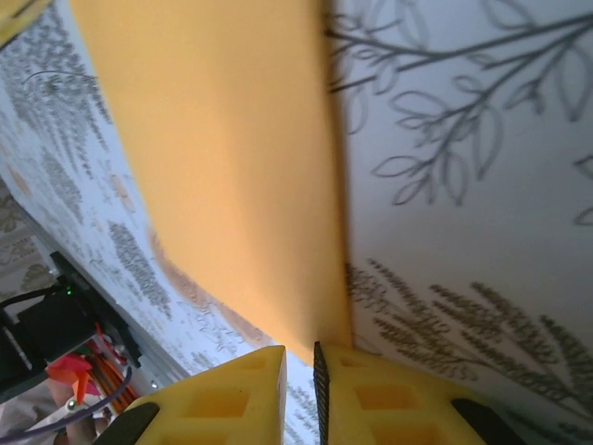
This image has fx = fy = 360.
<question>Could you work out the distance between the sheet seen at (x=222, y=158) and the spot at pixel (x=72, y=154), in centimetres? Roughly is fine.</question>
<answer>Best guess: 14 centimetres.</answer>
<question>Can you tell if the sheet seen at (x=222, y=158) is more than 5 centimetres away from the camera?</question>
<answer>Yes.</answer>
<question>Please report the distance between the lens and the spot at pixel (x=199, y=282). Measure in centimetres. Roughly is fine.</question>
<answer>The depth is 14 centimetres.</answer>
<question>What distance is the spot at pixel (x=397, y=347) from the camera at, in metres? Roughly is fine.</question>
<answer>It's roughly 0.07 metres from the lens.</answer>
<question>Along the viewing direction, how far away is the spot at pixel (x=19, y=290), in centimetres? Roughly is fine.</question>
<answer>64 centimetres from the camera.</answer>
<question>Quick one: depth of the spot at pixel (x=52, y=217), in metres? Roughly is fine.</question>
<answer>It's about 0.34 metres away.</answer>
